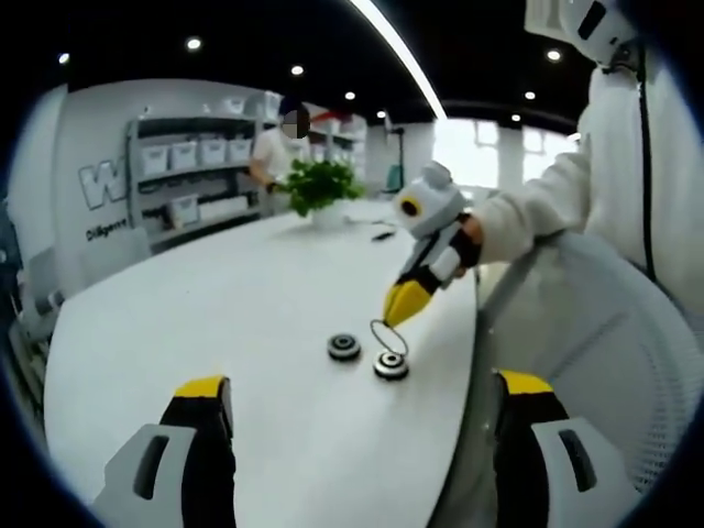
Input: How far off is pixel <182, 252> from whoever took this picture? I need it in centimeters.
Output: 78
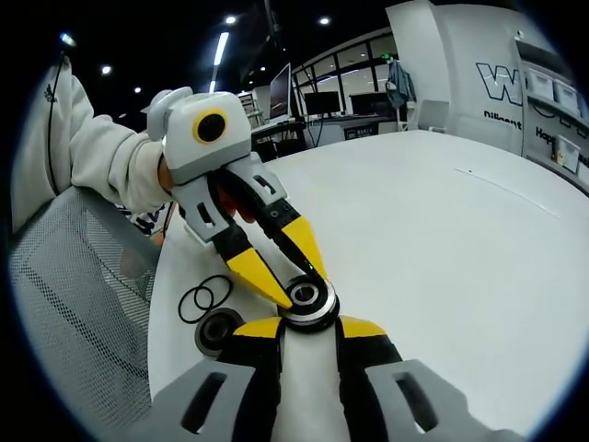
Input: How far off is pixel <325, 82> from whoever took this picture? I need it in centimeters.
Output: 367
